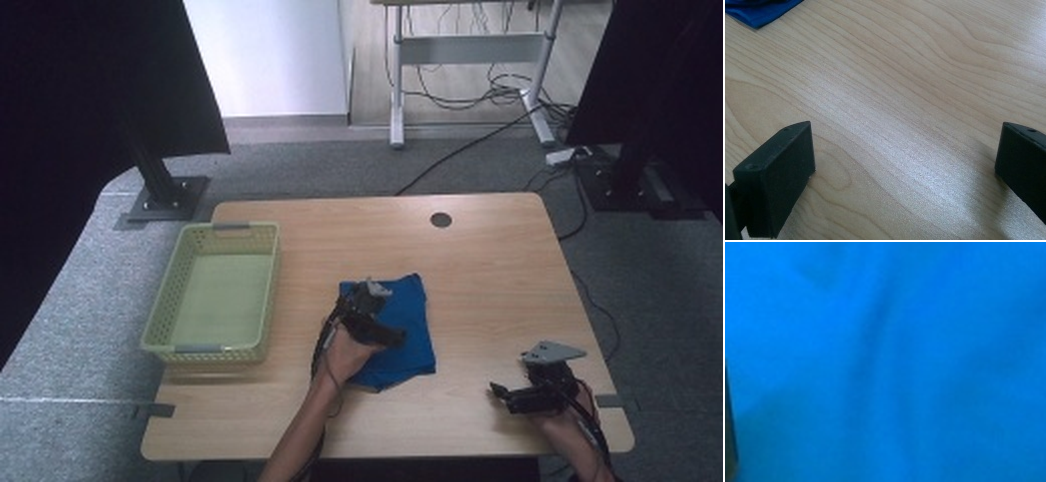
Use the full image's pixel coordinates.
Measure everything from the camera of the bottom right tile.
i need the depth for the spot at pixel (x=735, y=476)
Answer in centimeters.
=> 9.2 cm.
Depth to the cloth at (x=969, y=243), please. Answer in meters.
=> 0.109 m.
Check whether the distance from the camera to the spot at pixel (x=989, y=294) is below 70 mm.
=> Nope.
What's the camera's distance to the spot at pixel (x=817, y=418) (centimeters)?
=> 9.6 cm.
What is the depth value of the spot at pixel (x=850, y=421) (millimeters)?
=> 96 mm.
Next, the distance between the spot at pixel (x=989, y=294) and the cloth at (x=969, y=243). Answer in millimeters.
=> 15 mm.
